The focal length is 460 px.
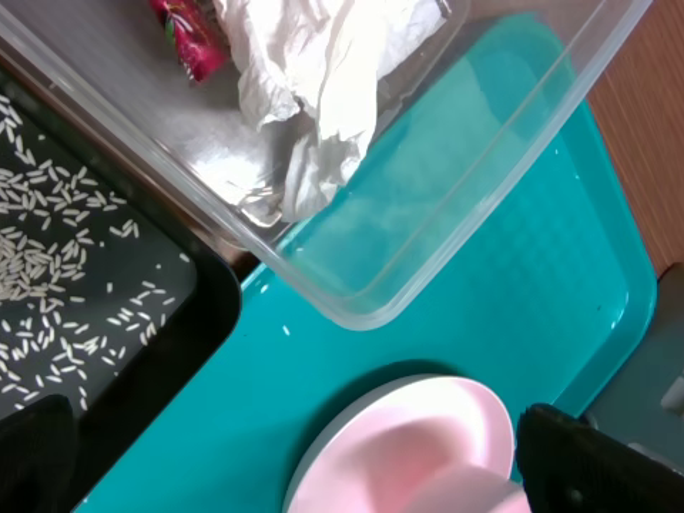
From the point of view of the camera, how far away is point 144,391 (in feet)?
0.732

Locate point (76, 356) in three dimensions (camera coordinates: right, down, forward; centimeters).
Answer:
(-12.7, 4.8, 20.9)

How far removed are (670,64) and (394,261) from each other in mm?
338

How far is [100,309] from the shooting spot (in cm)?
20.9

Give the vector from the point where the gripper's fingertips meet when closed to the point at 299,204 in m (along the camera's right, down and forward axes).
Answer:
(-0.010, -0.059, 0.126)

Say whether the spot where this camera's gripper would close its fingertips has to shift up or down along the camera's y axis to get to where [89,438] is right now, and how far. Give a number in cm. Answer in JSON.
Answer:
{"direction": "down", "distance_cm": 5.6}

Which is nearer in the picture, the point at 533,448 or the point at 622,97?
the point at 533,448

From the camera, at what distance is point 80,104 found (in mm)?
181

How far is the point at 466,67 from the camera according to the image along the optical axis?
267mm

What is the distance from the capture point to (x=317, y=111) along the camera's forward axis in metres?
0.183

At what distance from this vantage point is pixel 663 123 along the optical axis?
15.18 inches

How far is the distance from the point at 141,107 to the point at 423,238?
0.449 feet

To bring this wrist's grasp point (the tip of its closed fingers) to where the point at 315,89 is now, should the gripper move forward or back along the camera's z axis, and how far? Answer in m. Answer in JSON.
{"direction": "forward", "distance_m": 0.086}

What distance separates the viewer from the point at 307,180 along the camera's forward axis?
21.6 cm

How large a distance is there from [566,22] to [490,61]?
67mm

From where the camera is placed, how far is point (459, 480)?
29.1cm

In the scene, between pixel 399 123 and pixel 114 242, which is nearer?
pixel 114 242

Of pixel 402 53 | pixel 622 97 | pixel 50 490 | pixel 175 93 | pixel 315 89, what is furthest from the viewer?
pixel 622 97

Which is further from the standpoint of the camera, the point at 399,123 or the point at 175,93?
the point at 399,123

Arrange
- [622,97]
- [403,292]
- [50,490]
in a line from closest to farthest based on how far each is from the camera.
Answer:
[50,490] < [403,292] < [622,97]

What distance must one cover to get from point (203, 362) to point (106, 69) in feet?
0.458

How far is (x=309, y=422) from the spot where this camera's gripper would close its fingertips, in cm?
20.1

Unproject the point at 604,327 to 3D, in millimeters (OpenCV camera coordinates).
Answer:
(220, 60, 411)

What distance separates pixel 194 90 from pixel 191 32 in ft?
0.182

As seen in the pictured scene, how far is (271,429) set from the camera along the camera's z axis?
0.891 ft

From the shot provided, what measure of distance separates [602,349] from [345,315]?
345 millimetres

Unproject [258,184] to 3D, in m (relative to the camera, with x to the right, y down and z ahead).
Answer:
(-0.042, -0.036, 0.231)
